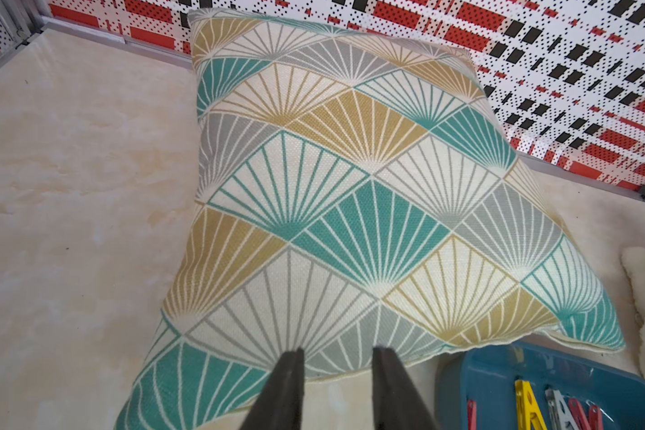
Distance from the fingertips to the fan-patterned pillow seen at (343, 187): 13 centimeters.
